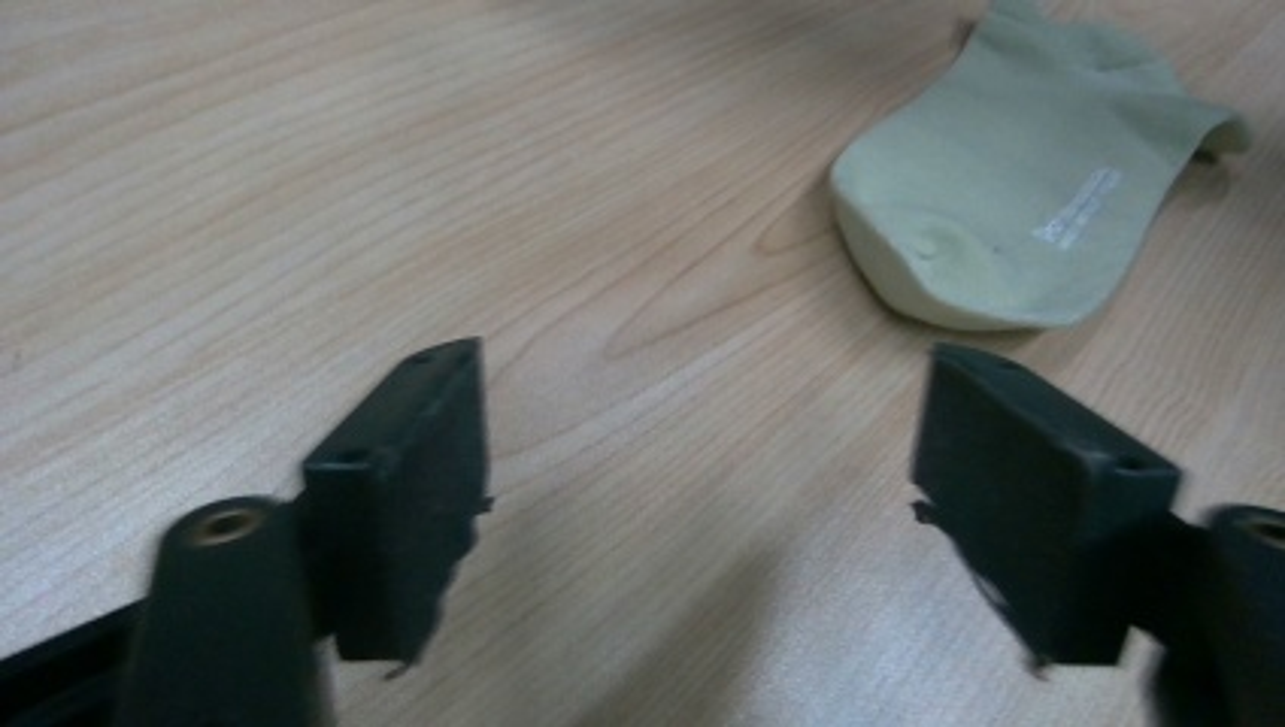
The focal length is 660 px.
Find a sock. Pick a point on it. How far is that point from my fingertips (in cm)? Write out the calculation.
Where the fingertips would meet: pixel (698, 407), depth ~ 11.4 cm
Sock: pixel (1001, 186), depth ~ 18.9 cm
Ahead = object depth - fingertip depth = 18.9 - 11.4 = 7.5 cm
Right of the fingertips ~ 9.4 cm
Down from the fingertips ~ -5.9 cm
Distance = sqrt(ahead**2 + right**2 + down**2) = sqrt(7.5**2 + 9.4**2 + (-5.9)**2) = 13.4 cm
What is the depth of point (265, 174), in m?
0.146
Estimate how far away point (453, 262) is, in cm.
14.3
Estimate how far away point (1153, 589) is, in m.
0.066
